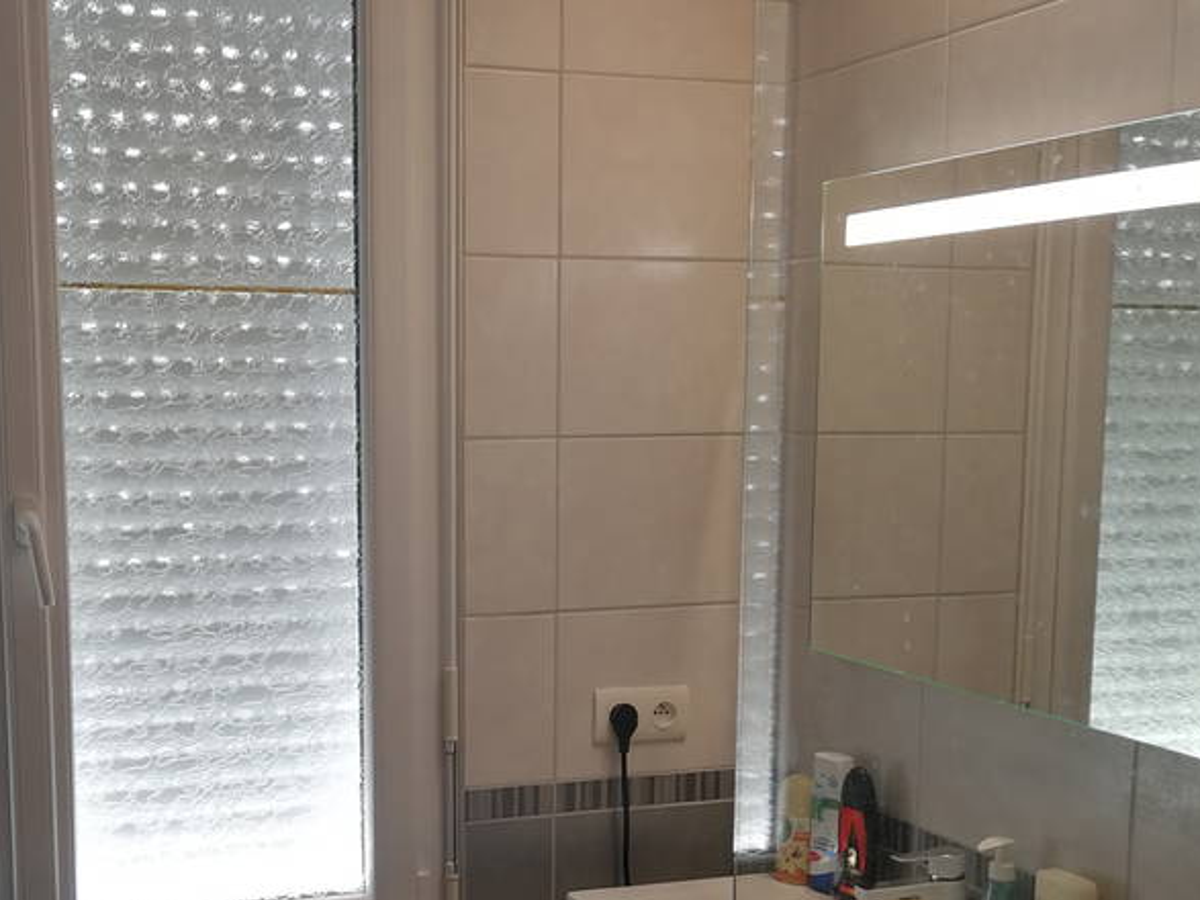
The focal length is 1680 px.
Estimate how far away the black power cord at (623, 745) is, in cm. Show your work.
Edge pixels: (623, 702), (623, 885)
Physical size ≈ 27.0 cm
Apparent size = 885 − 702 = 183 px
Distance = focal length × physical size / apparent size = 1680 × 27.0 / 183 = 247.9 cm
